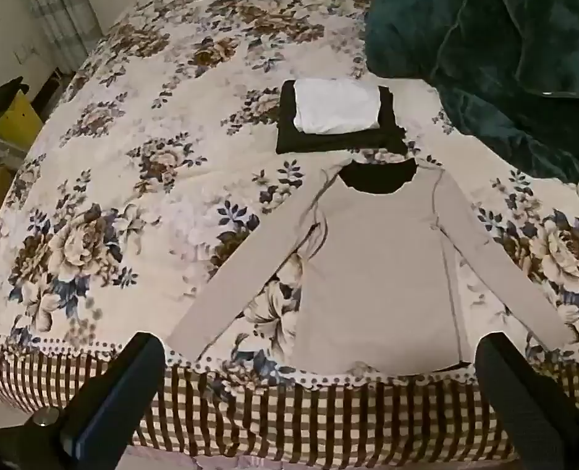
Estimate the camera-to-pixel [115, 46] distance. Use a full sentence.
From where the picture was taken, pixel [115, 46] is about 49.9 inches away.
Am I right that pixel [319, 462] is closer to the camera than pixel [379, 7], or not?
Yes.
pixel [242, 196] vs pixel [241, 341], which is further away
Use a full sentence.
Between pixel [241, 341] and pixel [242, 196], the one that lies farther from the camera is pixel [242, 196].
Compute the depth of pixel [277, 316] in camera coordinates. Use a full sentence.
In this image, the depth of pixel [277, 316] is roughly 27.8 inches.
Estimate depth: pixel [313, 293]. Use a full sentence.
The range from the camera to pixel [313, 293] is 28.6 inches.
